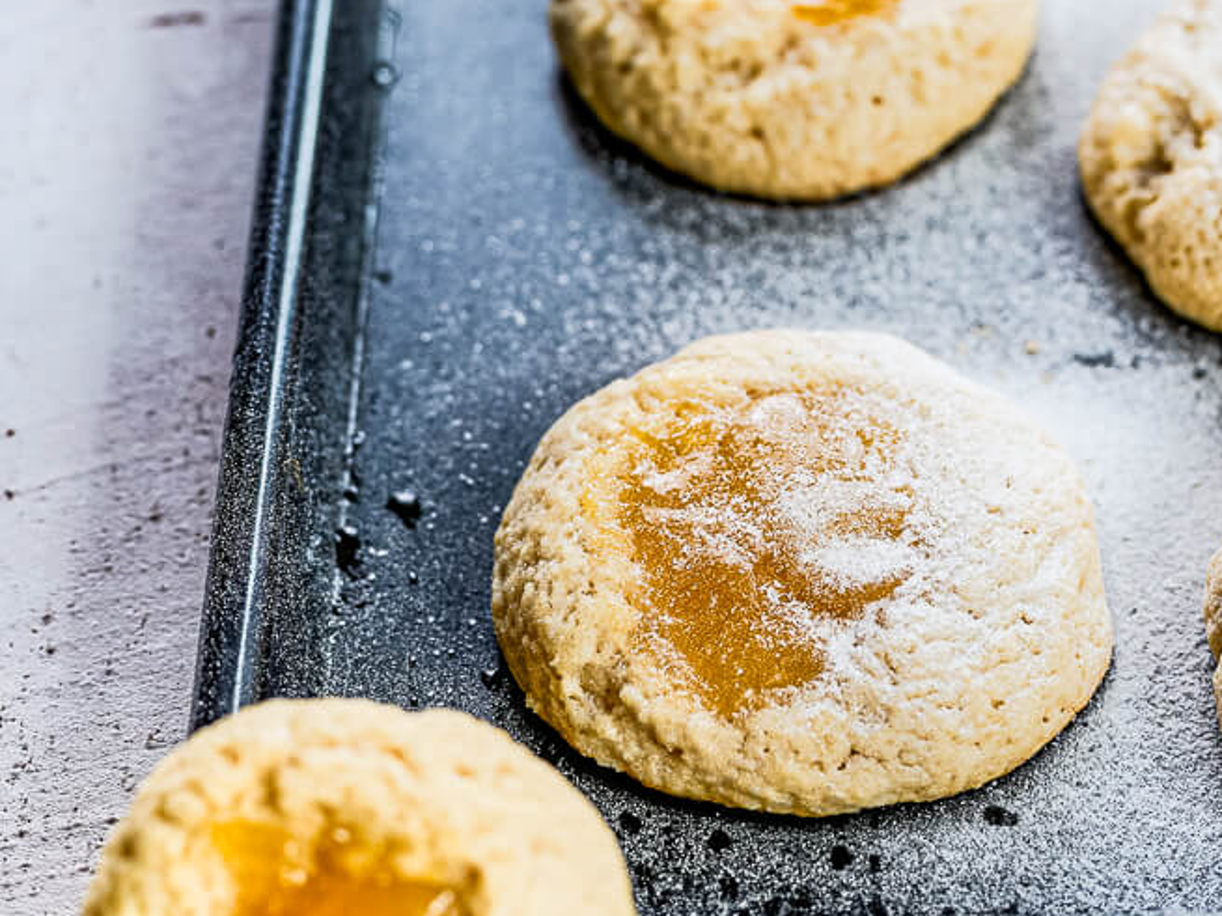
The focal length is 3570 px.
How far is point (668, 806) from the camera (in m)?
0.40
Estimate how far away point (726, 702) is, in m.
0.40
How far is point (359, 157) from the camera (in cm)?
45.0
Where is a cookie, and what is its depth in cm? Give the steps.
Pixel: (805, 579)
Edges: (499, 556), (1103, 596)
Apparent span = sqrt((1103 - 499)**2 + (596 - 556)**2) = 605 px
True span ~ 6.9 cm
Depth = focal length * true span / apparent span = 3570 * 6.9 / 605 = 40.7 cm
